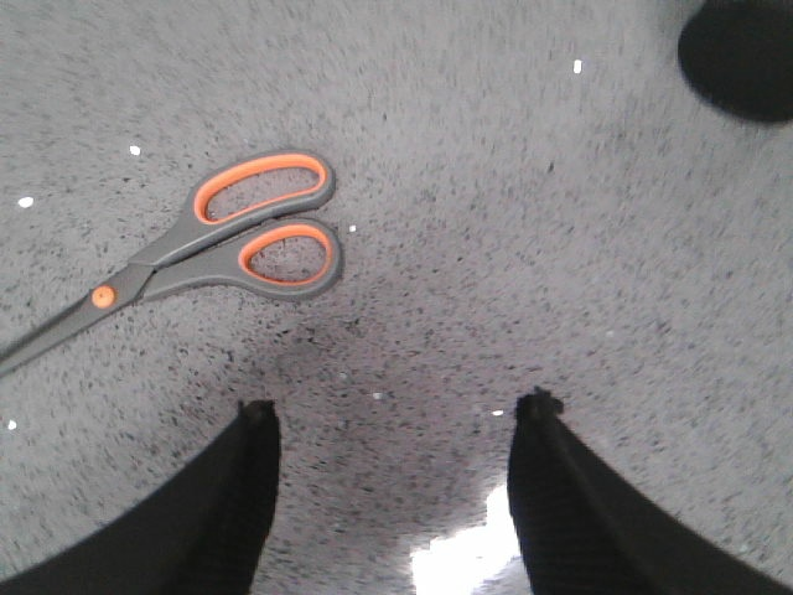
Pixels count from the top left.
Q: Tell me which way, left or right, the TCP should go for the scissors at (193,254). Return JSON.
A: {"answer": "left"}
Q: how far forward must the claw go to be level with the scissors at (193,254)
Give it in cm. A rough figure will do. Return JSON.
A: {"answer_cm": 19}
